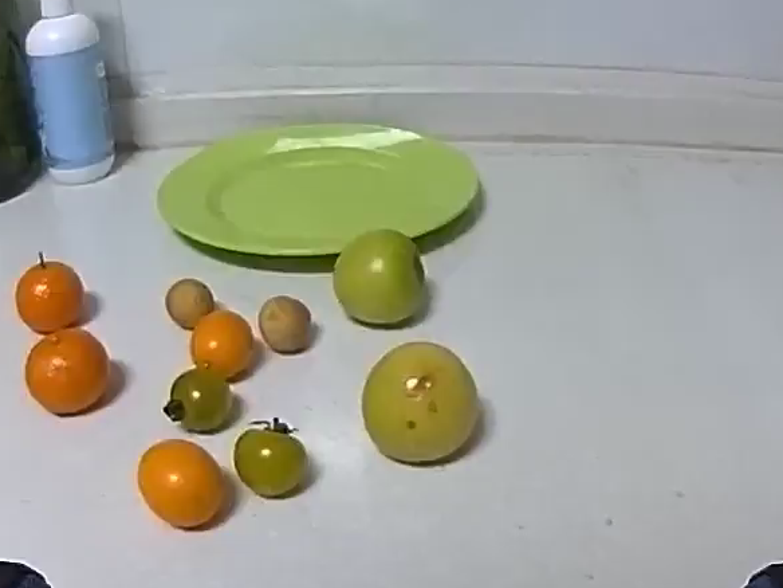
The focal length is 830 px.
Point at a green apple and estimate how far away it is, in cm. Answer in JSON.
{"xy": [381, 266], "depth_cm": 41.9}
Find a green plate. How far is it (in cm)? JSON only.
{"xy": [299, 188], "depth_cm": 58.8}
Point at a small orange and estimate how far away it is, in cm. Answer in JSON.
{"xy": [67, 369], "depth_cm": 36.4}
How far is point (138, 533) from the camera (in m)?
0.314
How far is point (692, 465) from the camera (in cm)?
34.5
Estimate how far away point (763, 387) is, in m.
0.390
